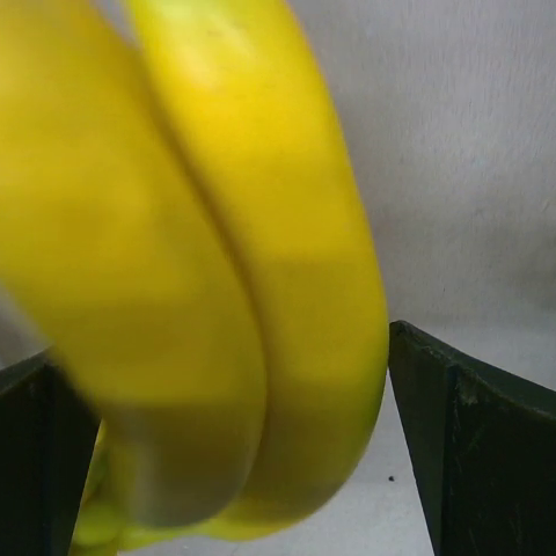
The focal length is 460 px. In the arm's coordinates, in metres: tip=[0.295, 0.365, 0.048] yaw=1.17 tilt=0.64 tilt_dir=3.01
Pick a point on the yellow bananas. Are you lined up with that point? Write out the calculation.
Yellow bananas: at (167, 266)
Going straight down, the gripper lands at: (250, 332)
Gap right in the picture ≈ -0.008 m
Gap up in the picture ≈ 0.034 m
Picture right, in the arm's axes = (cos(yaw), sin(yaw)) = (cos(1.17), sin(1.17)) = (0.390, 0.921)
Picture up, in the arm's axes = (-sin(yaw), cos(yaw)) = (-0.921, 0.390)
Move = gap right · picture right + gap up · picture up = -0.008 · (0.390, 0.921) + 0.034 · (-0.921, 0.390) = (-0.034, 0.006) m
New position = tip + move = (0.295, 0.365) + (-0.034, 0.006) = (0.261, 0.371) m
Distance to move = √((-0.034)² + 0.006²) = 0.035 m
Lined up (within 0.02 m)? 0.035 ≥ 0.02, so no
